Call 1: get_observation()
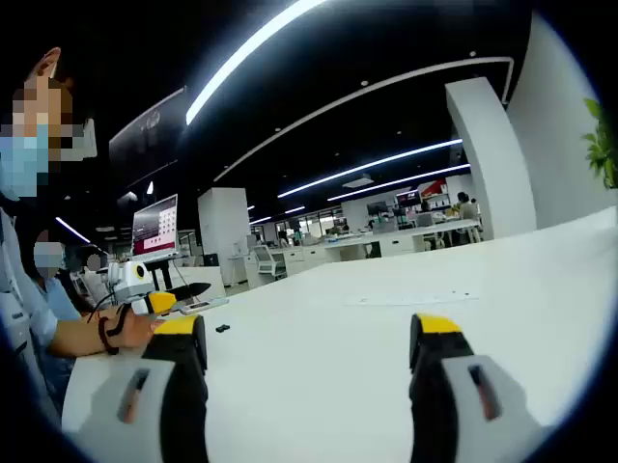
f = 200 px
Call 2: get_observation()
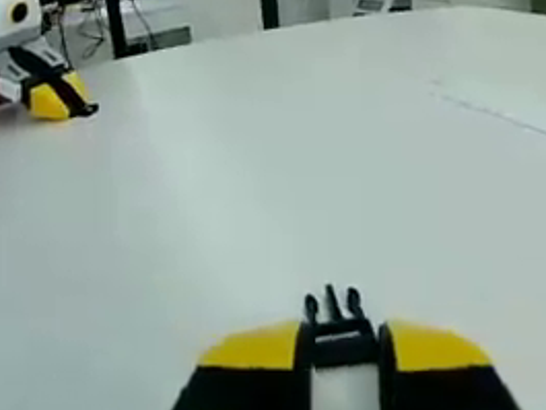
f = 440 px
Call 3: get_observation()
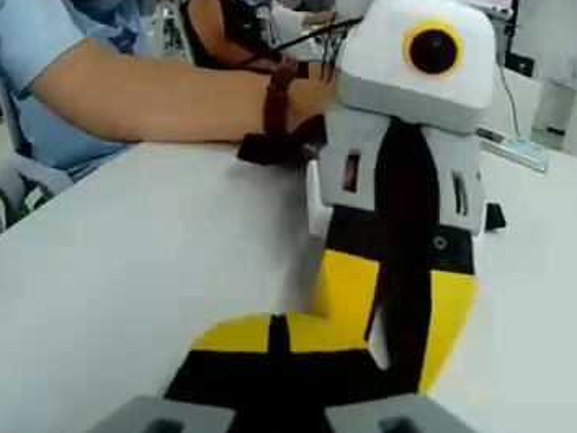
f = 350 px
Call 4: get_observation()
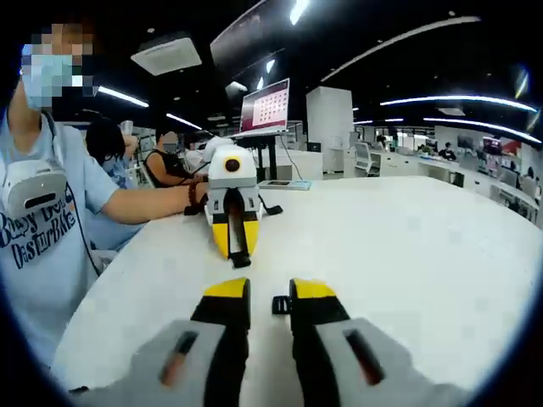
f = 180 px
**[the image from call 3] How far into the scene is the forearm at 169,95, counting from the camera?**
0.26 meters

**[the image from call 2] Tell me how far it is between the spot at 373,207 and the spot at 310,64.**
0.30 meters

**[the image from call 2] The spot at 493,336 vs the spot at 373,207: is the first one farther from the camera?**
No

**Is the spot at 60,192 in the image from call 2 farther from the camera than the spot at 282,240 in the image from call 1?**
No

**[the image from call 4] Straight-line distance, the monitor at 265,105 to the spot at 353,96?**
5.19 meters

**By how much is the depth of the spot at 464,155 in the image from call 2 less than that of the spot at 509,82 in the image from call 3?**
1.16 meters

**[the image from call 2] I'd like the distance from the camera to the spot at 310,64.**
0.46 meters

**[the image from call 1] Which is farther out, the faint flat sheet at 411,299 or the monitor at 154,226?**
The monitor

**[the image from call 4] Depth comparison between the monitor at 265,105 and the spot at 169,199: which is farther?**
The monitor at 265,105

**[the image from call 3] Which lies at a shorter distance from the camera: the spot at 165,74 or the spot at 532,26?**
The spot at 165,74

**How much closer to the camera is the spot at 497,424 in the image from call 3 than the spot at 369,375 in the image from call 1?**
0.08 meters

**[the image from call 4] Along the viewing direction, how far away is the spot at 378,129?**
4.73 meters

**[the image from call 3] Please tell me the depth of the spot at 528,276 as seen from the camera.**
0.16 meters

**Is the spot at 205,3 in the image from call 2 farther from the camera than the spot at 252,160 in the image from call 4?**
Yes

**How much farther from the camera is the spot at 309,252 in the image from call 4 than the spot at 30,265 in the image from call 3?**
0.08 meters

